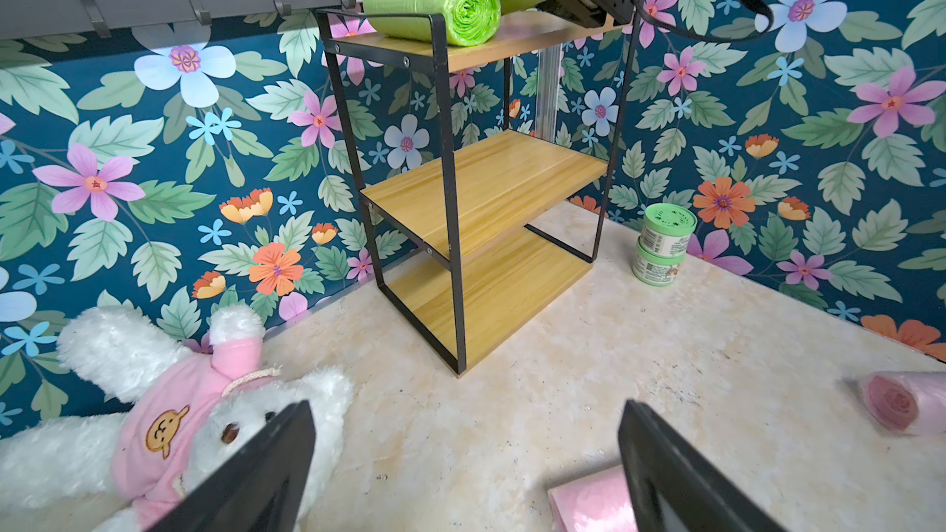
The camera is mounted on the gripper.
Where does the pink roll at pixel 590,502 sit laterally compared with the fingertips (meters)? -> right: 0.100
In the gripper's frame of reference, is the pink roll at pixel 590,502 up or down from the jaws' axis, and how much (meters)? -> down: 0.240
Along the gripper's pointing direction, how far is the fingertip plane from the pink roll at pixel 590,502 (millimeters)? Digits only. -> 99
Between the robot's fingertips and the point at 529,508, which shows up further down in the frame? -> the point at 529,508
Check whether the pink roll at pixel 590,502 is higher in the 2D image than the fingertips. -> no
